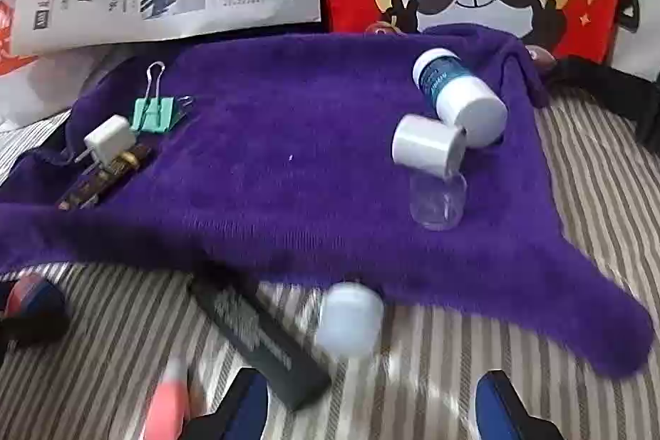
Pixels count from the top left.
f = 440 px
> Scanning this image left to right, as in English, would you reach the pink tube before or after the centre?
before
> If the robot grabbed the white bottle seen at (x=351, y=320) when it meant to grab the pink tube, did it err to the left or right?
right
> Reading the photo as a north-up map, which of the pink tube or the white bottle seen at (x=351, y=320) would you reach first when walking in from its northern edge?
the white bottle
